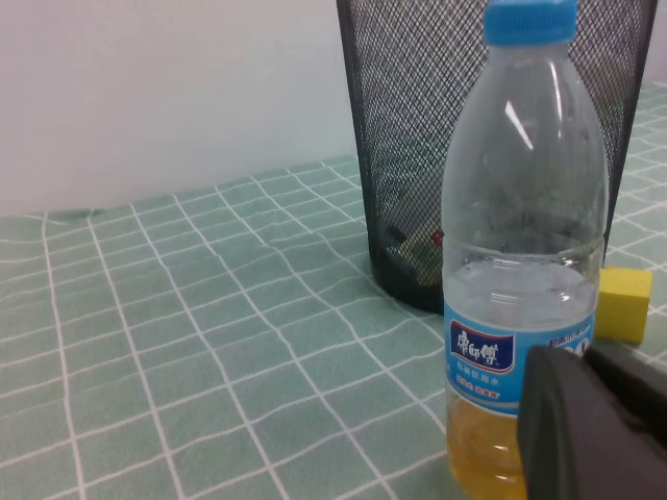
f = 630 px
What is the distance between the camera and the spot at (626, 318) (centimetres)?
39.4 centimetres
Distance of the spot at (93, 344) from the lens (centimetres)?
45.1 centimetres
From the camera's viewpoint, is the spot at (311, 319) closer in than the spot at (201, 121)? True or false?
True
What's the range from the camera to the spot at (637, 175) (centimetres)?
61.9 centimetres
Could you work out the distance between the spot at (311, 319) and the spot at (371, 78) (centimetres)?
17.1 centimetres
